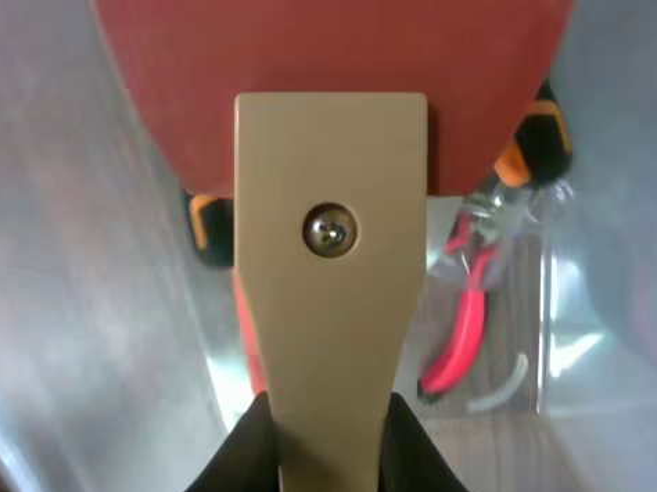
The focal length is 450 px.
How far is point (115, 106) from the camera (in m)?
0.183
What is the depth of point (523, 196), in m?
0.183
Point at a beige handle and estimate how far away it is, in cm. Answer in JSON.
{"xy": [330, 146], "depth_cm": 7.2}
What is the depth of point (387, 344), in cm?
7.9
